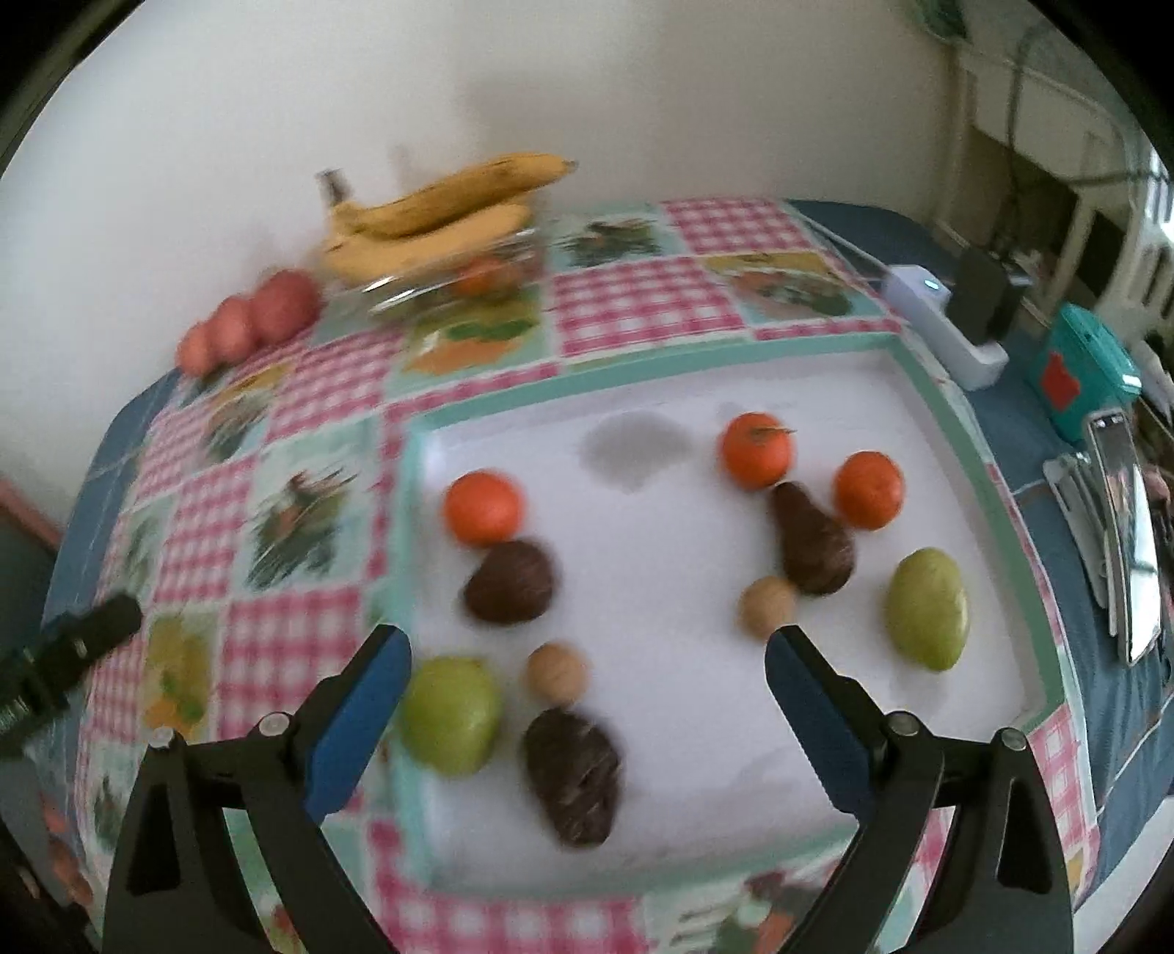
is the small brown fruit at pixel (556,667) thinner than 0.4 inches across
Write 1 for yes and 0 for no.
0
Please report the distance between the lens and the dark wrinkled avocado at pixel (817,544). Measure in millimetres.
159
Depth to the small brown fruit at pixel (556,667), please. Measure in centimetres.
16.1
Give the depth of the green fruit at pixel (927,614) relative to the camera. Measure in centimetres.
13.6
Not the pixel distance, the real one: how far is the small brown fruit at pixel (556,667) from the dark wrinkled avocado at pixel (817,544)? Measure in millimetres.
111
